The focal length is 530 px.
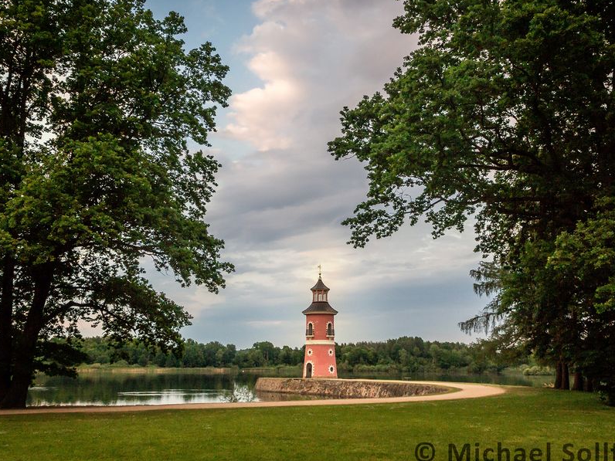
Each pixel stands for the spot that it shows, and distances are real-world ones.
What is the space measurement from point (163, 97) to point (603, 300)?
17.2 metres

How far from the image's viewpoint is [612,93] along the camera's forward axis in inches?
656

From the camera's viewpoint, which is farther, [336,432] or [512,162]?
[512,162]

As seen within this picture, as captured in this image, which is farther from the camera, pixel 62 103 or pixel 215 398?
pixel 215 398

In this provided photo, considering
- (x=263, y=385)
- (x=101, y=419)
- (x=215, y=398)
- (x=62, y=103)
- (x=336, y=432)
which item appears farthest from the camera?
(x=263, y=385)

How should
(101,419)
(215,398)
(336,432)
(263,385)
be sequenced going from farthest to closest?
1. (263,385)
2. (215,398)
3. (101,419)
4. (336,432)

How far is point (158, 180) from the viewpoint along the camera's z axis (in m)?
17.9

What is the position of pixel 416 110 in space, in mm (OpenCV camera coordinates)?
(3223, -3578, 15563)

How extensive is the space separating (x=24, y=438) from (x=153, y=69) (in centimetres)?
1195

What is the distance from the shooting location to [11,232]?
1540 centimetres

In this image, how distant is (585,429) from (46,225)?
1522 cm

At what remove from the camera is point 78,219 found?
574 inches

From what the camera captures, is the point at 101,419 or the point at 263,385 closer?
the point at 101,419

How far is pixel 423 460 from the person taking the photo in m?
9.01

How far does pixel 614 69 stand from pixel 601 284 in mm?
7395

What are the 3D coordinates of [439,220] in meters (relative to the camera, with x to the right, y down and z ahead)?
(5.14, -0.40, 20.49)

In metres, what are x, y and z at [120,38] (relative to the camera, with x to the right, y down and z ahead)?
(-6.58, -6.76, 18.56)

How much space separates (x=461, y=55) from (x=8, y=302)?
57.6ft

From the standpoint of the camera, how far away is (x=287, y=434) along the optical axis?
11.7 m

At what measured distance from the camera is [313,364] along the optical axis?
187ft

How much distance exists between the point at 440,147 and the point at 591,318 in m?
11.4

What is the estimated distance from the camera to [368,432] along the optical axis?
1209 cm

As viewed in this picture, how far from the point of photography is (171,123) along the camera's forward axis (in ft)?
63.6
